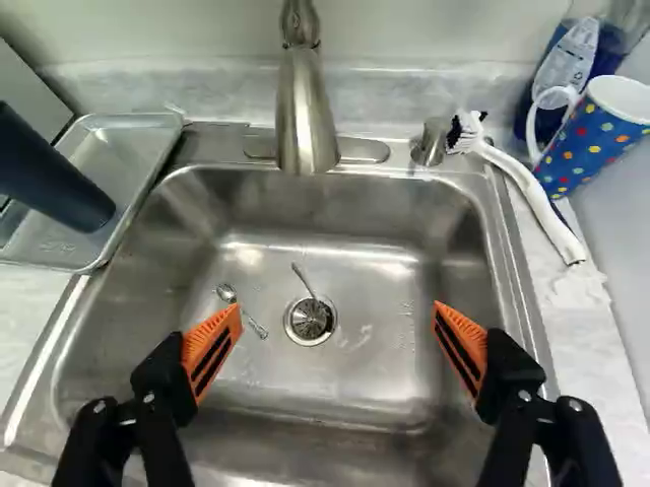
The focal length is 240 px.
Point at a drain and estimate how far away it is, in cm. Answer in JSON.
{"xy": [310, 319], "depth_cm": 51.7}
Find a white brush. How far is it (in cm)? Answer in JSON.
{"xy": [465, 134], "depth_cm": 37.9}
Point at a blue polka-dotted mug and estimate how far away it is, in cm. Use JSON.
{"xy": [605, 122], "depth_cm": 25.0}
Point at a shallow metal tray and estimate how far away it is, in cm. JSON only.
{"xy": [120, 151], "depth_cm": 45.2}
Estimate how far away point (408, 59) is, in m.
0.38
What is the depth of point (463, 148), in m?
0.40
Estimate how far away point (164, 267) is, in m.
0.44
